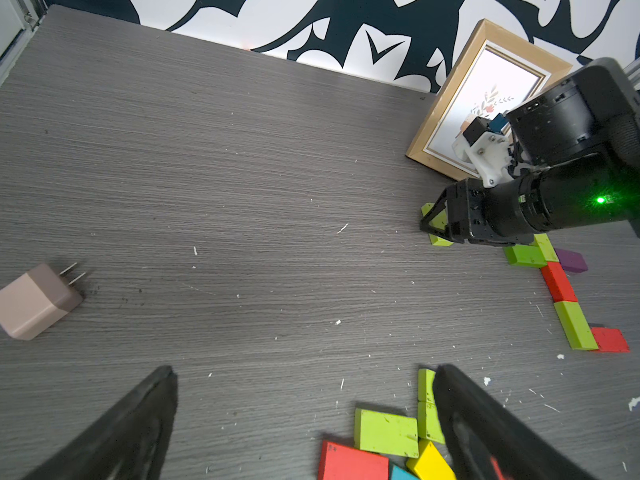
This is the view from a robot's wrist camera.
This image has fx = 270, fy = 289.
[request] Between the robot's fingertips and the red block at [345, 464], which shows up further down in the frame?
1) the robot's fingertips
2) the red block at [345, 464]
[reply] 2
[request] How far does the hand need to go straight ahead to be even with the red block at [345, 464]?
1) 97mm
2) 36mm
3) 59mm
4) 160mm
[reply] 3
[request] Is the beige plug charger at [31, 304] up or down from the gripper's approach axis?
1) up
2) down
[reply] 2
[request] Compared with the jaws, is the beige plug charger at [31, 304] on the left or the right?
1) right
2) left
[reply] 2
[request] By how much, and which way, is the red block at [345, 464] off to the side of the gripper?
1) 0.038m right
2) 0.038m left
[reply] 1
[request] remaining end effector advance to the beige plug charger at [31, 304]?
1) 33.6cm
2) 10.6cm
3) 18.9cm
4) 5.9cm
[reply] 2
